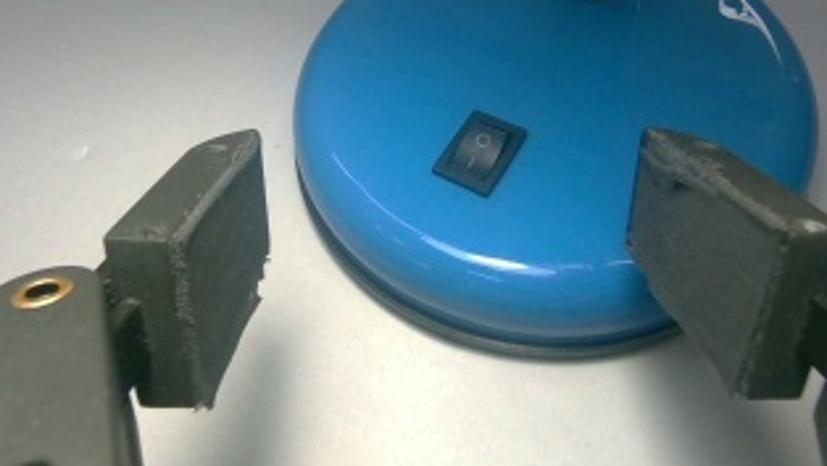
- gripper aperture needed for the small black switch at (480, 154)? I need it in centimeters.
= 1.3
